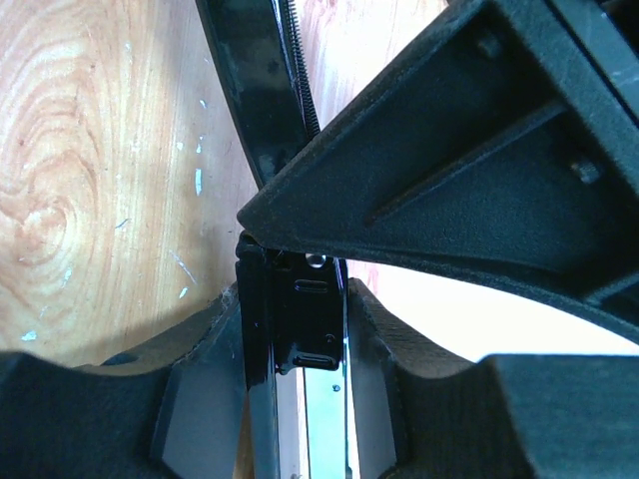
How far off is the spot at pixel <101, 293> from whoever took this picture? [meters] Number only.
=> 0.108
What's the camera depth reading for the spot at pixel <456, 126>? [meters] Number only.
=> 0.078
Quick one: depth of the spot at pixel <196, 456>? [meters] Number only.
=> 0.074
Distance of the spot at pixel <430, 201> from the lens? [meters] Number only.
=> 0.084
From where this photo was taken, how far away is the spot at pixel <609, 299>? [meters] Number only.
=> 0.080
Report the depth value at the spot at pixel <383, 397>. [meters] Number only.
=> 0.063
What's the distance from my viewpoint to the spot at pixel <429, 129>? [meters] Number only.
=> 0.079
